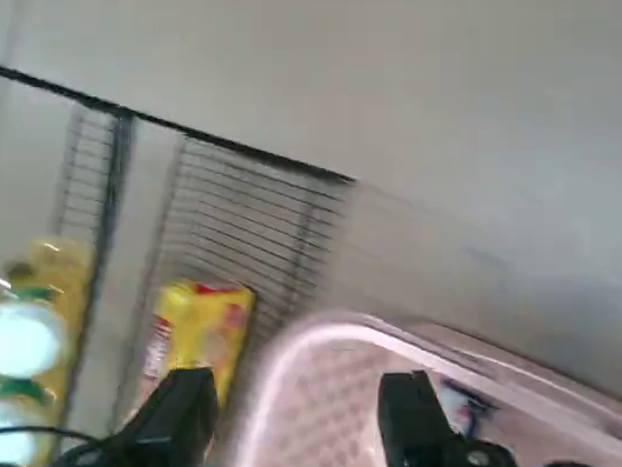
(1) What distance is the small white packet at pixel column 465, row 407 from the camera at? I need it in mm.
Solution: From the viewpoint of this photo, the small white packet at pixel column 465, row 407 is 359 millimeters away.
(2) Give an estimate of the distance between the small white packet at pixel column 465, row 407 and the point at column 453, row 45. I need it in mm.
Solution: The vector from the small white packet at pixel column 465, row 407 to the point at column 453, row 45 has a length of 311 millimeters.
(3) How much extra depth does the point at column 188, row 29 have over the point at column 553, row 100? I need it in mm.
Solution: The point at column 188, row 29 is farther from the camera than the point at column 553, row 100 by 213 millimeters.
(4) Depth to the point at column 114, row 378, please. I need it in mm.
Solution: From where the picture was taken, the point at column 114, row 378 is about 607 millimeters away.
(5) Guess how far the point at column 329, row 97 is from the lens. I need it in mm.
Solution: From the look of it, the point at column 329, row 97 is 462 millimeters from the camera.
(6) how far is the point at column 114, row 378 from the point at column 329, row 97 in real life
I need it in mm.
Solution: Going straight from the point at column 329, row 97 to the point at column 114, row 378 covers 455 millimeters.
(7) Give me the depth of the point at column 507, row 298. I need it in mm.
Solution: The z-distance from the camera to the point at column 507, row 298 is 366 millimeters.
